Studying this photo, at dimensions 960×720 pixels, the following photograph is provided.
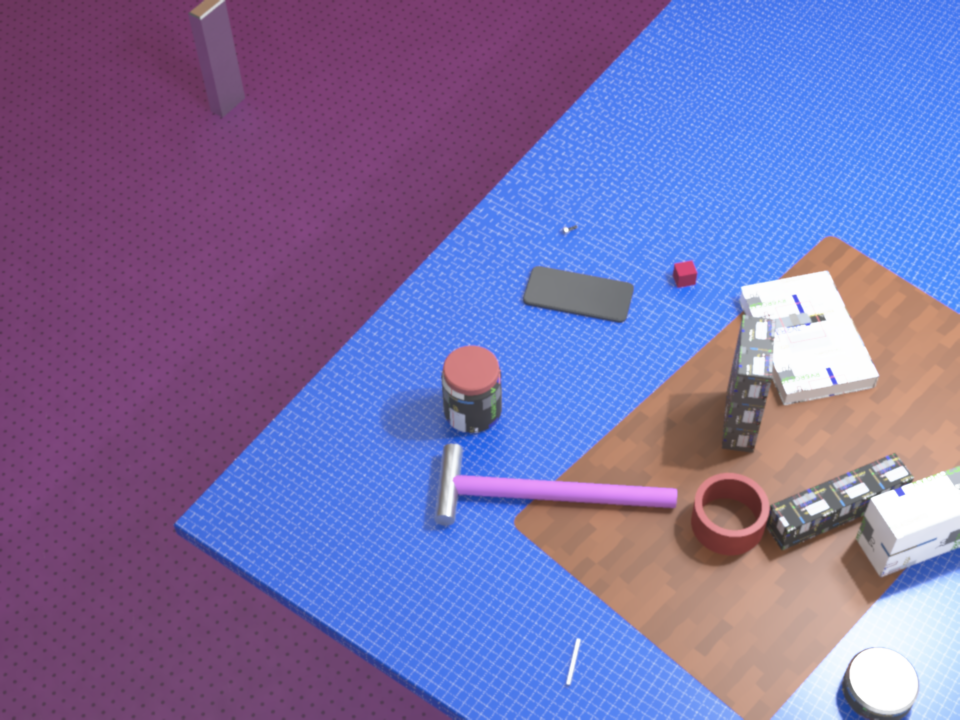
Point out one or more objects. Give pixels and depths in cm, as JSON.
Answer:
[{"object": "block", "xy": [684, 274], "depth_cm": 202.6}]

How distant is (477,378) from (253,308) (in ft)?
4.93

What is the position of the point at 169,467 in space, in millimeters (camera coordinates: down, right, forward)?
(229, -662, 2972)

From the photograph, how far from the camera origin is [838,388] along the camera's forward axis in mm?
1915

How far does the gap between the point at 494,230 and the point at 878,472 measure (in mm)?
683

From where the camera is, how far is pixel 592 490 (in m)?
1.81

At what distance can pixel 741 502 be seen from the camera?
1824 mm

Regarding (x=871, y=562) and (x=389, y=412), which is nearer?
(x=871, y=562)

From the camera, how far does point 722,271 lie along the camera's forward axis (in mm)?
2063

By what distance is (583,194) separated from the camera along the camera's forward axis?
7.095ft

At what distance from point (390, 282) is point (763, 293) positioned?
1.41 metres

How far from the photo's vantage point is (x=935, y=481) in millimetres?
1722

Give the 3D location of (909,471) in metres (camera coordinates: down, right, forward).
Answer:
(0.148, 0.569, 1.848)

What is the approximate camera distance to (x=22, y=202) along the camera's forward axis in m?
3.45

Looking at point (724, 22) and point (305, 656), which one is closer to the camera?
point (724, 22)

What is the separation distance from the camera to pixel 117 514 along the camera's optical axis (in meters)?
2.90

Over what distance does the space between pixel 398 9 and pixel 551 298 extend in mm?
2061

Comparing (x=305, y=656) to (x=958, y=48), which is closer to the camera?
(x=958, y=48)
